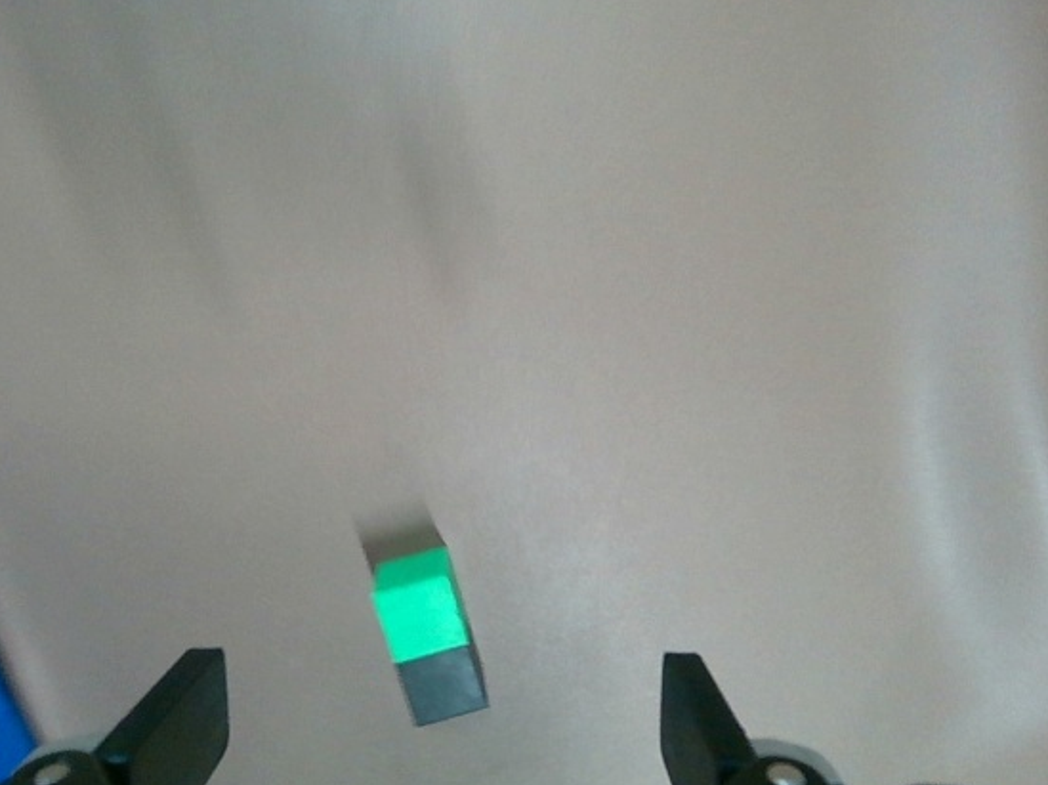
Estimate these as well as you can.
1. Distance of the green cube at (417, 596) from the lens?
Around 0.301 metres.
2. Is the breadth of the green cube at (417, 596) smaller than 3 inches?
Yep.
